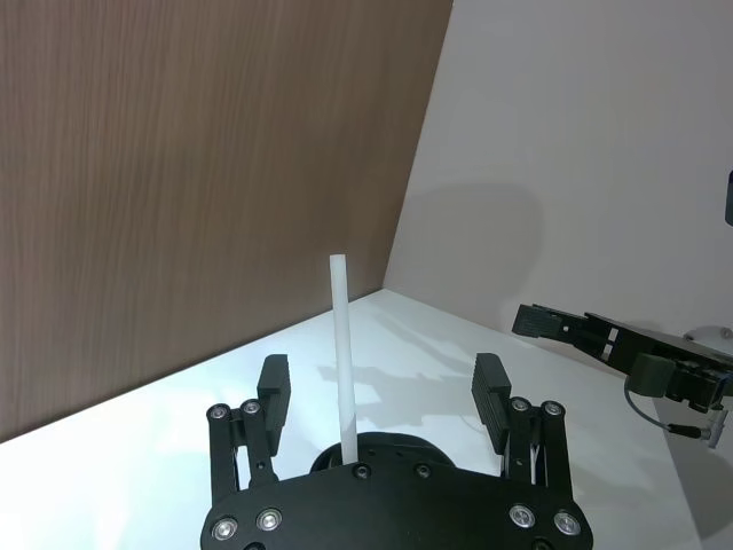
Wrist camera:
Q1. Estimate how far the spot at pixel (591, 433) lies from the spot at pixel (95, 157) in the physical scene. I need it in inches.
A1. Approx. 23.7 in.

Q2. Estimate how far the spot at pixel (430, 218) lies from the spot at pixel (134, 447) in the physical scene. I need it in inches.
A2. Approx. 25.3 in.

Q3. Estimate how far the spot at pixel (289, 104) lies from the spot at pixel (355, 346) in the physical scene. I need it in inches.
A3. Approx. 12.8 in.

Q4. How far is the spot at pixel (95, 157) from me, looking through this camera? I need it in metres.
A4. Approx. 0.320 m.

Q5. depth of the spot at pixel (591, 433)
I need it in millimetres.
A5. Approx. 559 mm.

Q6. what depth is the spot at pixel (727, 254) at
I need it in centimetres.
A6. Approx. 66.7 cm.

